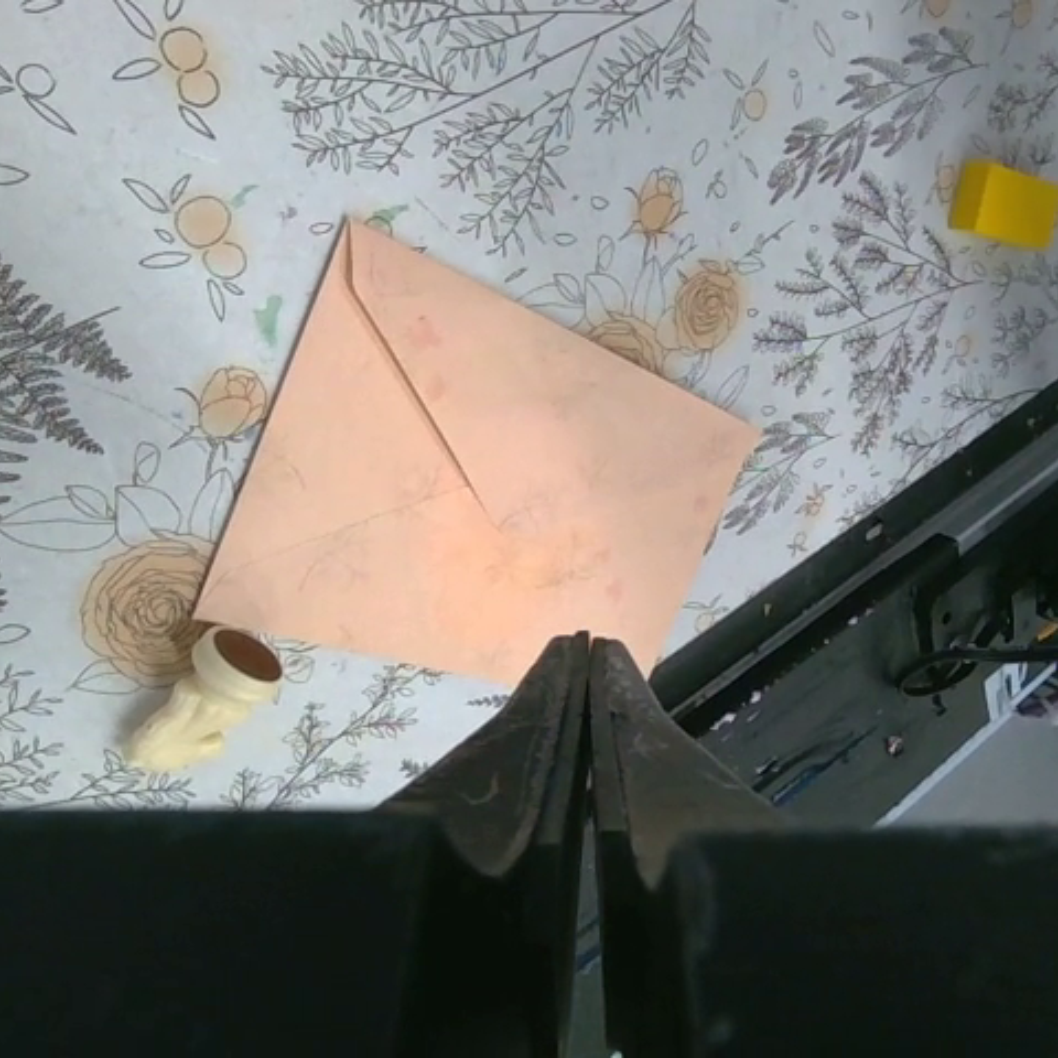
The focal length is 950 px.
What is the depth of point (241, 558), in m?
0.251
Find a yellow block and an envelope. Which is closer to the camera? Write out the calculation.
Yellow block: at (1006, 203), depth: about 36.1 cm
Envelope: at (488, 479), depth: about 28.4 cm
Comparison: 28.4 < 36.1
Closer: envelope
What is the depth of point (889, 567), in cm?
42.2
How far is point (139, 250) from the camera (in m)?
0.219
